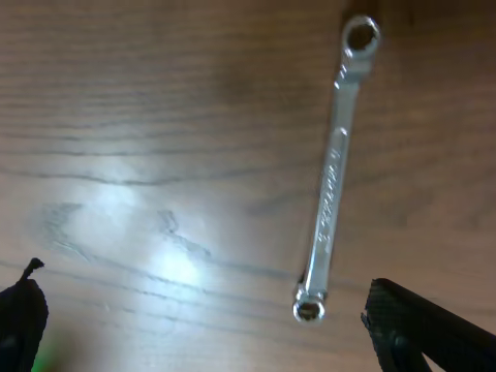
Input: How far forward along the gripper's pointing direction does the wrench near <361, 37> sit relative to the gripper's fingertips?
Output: Approx. 8.0 centimeters
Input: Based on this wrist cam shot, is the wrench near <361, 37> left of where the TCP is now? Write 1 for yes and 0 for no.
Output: 0
